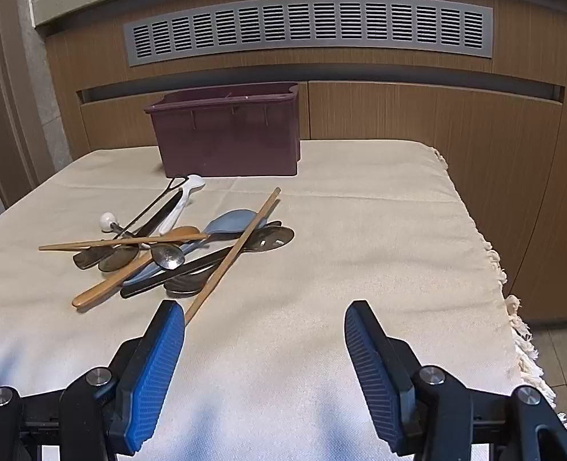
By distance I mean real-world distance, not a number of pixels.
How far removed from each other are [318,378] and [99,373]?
15.3 centimetres

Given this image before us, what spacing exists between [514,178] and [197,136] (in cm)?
51.7

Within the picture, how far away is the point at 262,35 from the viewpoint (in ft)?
1.52

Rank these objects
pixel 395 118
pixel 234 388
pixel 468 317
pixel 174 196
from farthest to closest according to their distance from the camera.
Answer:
pixel 395 118, pixel 174 196, pixel 468 317, pixel 234 388

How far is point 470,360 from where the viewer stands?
0.20m

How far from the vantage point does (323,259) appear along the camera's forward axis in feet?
0.97

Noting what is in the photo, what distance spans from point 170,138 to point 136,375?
0.39 m

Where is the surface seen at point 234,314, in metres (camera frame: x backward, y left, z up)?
(-0.251, 0.036, -0.061)

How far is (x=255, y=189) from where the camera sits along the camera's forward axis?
412mm

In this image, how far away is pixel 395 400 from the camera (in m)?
0.07

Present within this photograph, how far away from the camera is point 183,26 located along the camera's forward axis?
0.47 m

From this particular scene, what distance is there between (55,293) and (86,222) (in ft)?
0.41

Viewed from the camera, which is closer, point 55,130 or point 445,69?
point 445,69

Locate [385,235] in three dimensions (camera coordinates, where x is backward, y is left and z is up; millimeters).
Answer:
(-319, -95, -5)

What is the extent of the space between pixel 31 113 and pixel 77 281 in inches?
17.26

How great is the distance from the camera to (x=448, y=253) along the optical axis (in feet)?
0.94

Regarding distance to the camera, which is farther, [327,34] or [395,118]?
[395,118]

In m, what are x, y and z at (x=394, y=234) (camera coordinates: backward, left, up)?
(-0.320, -0.104, -0.004)

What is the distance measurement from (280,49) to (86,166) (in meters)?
0.37

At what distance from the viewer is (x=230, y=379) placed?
204 mm

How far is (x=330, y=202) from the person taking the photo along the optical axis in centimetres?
37.4

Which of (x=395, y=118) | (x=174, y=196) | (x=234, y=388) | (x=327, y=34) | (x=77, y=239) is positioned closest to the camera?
(x=234, y=388)

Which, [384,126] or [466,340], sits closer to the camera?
[466,340]
